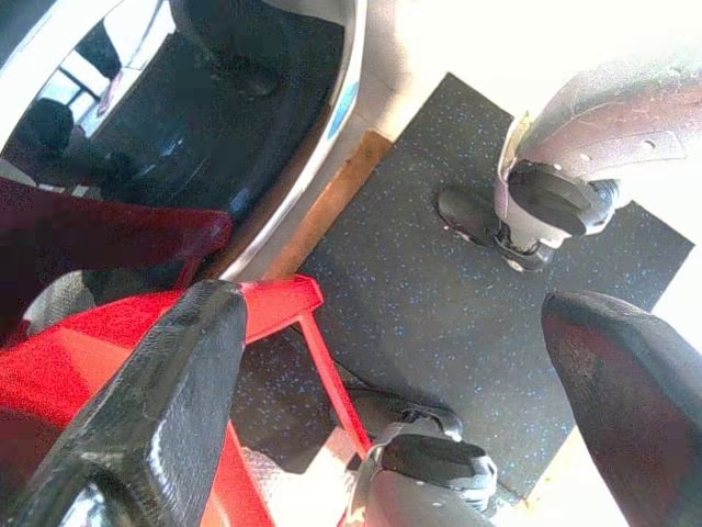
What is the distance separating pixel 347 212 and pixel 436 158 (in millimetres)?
164

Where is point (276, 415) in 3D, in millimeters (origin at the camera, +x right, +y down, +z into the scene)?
(-112, 233, 668)

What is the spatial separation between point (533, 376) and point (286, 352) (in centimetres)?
37.1

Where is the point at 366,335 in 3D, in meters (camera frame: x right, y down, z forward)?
(0.023, 0.113, 0.675)

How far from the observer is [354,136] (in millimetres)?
785

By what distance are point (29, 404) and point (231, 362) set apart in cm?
22.9

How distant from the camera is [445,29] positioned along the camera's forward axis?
2.185ft

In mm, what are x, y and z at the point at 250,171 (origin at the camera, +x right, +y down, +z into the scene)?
(-138, -121, 611)

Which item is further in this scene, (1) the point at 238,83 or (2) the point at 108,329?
(1) the point at 238,83

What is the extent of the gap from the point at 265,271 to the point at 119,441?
0.706 meters

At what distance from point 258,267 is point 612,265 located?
56.2 cm

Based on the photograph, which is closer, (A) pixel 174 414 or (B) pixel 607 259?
(A) pixel 174 414

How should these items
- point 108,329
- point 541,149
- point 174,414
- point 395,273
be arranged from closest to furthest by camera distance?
1. point 174,414
2. point 108,329
3. point 541,149
4. point 395,273

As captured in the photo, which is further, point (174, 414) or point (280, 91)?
point (280, 91)

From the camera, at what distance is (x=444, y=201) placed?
0.680 m

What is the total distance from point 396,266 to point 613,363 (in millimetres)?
608

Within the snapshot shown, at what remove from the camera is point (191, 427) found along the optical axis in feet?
0.218

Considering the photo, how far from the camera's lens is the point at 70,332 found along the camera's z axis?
25.9 centimetres

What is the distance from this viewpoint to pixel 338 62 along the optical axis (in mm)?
533

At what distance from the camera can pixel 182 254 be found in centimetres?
51.4

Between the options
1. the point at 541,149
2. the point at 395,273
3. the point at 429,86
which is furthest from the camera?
the point at 429,86

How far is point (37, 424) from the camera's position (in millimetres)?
243

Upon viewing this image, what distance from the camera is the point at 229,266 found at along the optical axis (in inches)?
24.85
